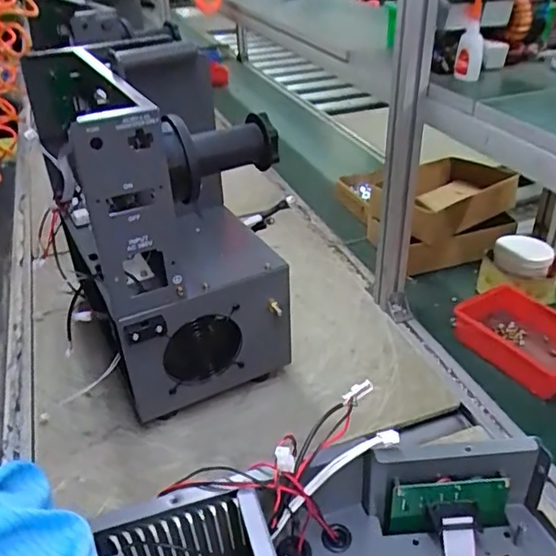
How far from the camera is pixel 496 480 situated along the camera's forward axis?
486 millimetres

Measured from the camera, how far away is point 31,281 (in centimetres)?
111.1

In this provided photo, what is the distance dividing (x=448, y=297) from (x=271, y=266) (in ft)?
1.449

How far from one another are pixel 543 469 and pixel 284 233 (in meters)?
0.847

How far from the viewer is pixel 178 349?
766mm

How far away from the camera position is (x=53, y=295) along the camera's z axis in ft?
3.358

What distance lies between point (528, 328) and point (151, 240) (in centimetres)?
66.5

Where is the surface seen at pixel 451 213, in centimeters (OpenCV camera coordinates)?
(33.2, -12.4, 108.4)

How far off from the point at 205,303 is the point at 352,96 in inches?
59.24

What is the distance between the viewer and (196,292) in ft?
2.342

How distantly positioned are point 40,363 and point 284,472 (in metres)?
0.657

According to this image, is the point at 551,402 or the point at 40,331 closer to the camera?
the point at 551,402

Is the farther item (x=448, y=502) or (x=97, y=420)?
(x=97, y=420)

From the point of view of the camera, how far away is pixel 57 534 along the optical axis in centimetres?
32.4

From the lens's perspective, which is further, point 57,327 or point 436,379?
point 57,327

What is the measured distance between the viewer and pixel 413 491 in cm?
49.5

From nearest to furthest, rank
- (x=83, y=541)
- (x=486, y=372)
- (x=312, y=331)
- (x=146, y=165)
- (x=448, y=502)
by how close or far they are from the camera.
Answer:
1. (x=83, y=541)
2. (x=448, y=502)
3. (x=146, y=165)
4. (x=486, y=372)
5. (x=312, y=331)

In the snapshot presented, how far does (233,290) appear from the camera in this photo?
754 mm

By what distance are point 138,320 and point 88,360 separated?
25.8cm

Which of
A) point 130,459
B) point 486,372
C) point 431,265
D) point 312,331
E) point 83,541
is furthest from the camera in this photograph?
point 431,265

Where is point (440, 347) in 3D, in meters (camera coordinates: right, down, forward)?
(0.266, 0.114, 0.932)

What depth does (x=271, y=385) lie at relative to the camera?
87.5 cm

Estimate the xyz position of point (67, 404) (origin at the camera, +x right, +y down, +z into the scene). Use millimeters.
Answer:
(-319, 193, 860)
